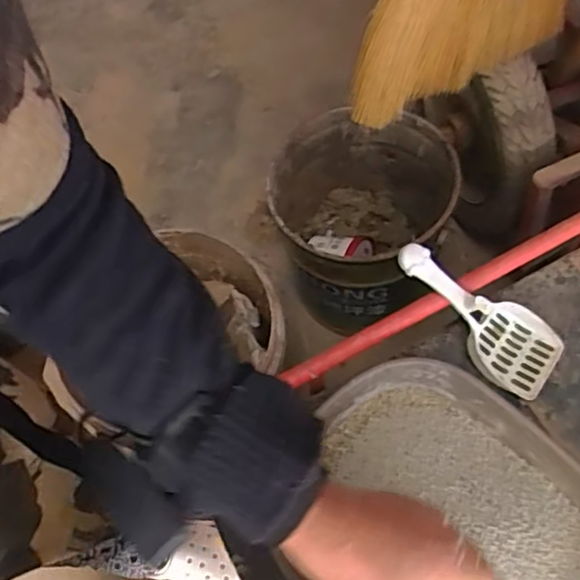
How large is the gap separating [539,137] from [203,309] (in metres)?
0.804

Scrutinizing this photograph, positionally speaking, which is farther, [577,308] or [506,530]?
[577,308]

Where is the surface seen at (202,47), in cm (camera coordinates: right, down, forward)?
(-24.3, -67.0, 175.6)

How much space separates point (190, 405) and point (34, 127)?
0.146m

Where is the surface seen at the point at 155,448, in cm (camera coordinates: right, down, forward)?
(-6.8, 8.0, 32.0)

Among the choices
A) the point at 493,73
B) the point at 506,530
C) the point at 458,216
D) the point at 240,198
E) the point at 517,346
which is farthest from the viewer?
the point at 240,198

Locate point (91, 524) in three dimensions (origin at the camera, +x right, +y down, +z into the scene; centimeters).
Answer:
(-18.6, 21.8, 58.7)

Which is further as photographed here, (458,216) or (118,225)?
(458,216)

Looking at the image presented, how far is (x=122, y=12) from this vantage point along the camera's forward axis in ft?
6.365

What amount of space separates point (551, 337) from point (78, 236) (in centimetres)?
61.3

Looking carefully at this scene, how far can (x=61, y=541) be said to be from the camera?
551mm

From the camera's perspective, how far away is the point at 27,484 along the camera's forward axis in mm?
525

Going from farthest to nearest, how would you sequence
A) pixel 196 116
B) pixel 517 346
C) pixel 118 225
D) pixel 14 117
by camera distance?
pixel 196 116, pixel 517 346, pixel 118 225, pixel 14 117

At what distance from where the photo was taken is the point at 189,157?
1.539 m

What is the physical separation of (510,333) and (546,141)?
372 millimetres

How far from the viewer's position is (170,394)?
0.997 feet

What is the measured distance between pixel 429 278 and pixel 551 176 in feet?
1.139

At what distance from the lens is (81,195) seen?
0.295m

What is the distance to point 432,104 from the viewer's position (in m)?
1.156

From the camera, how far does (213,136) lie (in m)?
1.531

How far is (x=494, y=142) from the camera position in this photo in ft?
3.321

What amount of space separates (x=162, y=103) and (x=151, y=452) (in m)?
1.478

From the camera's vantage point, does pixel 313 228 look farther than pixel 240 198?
No
